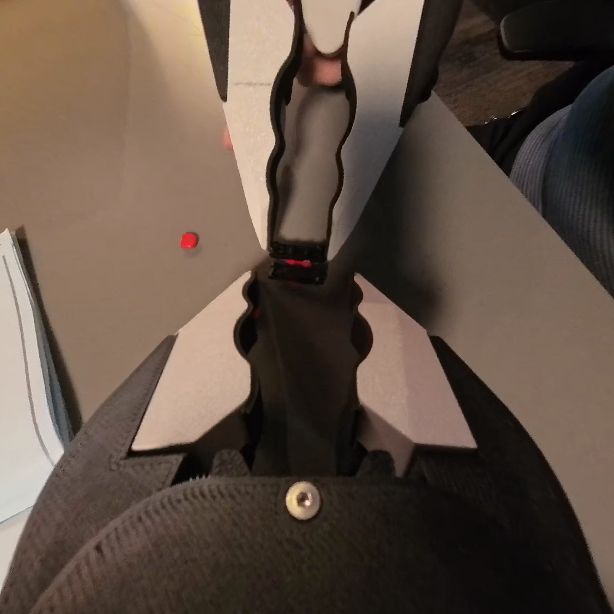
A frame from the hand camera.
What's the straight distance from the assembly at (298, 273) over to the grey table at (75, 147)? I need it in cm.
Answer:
Looks like 16.1cm.
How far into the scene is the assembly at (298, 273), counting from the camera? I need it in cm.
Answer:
14.7cm from the camera.
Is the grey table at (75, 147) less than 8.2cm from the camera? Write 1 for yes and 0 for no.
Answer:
0
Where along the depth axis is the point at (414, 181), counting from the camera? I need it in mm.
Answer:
Estimated at 174mm.
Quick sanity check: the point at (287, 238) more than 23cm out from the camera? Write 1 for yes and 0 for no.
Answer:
0
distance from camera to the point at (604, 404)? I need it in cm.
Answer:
Close to 14.0cm.
